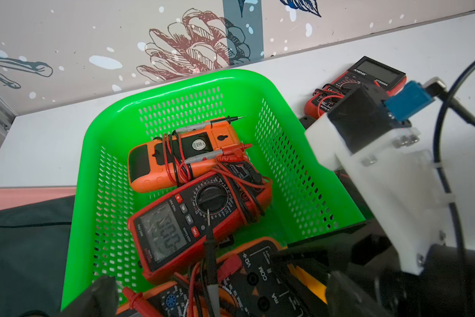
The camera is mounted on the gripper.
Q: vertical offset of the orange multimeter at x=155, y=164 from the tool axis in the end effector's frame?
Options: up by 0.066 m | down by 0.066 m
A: down by 0.066 m
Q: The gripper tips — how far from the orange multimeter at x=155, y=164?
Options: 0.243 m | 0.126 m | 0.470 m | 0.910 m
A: 0.243 m
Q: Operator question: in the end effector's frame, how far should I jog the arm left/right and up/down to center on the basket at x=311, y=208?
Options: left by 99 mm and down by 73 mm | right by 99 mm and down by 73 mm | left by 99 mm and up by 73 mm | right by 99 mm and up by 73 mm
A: right by 99 mm and down by 73 mm
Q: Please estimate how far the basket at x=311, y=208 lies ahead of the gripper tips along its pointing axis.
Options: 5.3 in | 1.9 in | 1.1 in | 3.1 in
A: 5.3 in
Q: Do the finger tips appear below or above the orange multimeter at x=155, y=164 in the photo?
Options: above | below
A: below
